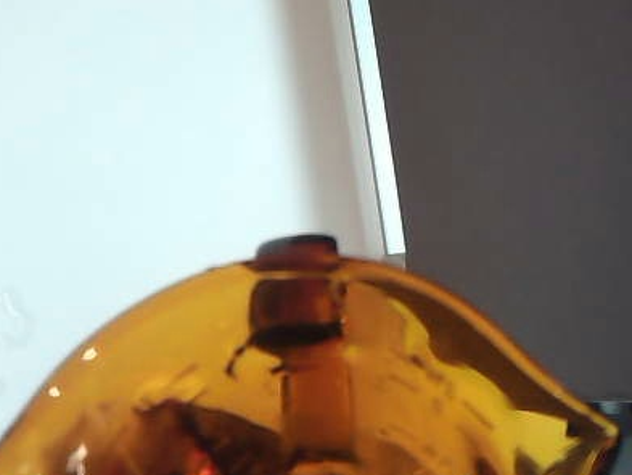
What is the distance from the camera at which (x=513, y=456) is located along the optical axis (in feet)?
0.304

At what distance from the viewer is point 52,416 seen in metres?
0.086

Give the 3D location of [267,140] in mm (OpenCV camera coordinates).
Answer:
(-29, -59, 446)

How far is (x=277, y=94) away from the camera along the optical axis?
1.509 ft

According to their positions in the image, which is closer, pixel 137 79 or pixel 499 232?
pixel 137 79

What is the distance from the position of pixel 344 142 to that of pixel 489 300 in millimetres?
154

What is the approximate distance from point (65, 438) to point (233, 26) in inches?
14.65

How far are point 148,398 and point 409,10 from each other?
46.5cm

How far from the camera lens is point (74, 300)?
314 millimetres

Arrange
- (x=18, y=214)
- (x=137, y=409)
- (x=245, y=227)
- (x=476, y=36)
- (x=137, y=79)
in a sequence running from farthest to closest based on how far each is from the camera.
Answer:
1. (x=476, y=36)
2. (x=245, y=227)
3. (x=137, y=79)
4. (x=18, y=214)
5. (x=137, y=409)

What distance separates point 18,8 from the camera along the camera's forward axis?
0.302 metres

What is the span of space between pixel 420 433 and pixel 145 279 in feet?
0.871

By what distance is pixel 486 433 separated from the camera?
0.094 meters

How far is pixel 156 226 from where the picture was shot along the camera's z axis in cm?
35.9

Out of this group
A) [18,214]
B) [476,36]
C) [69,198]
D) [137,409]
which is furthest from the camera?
[476,36]

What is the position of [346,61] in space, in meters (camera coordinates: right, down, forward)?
(0.023, -0.132, 0.545)

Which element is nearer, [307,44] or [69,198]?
[69,198]

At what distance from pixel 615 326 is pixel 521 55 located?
0.619ft

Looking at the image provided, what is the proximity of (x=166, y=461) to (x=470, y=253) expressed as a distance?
0.436 metres

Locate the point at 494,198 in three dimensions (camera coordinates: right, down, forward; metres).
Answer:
(0.123, -0.026, 0.495)

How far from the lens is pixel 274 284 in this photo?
98 millimetres

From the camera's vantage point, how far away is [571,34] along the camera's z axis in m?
0.454
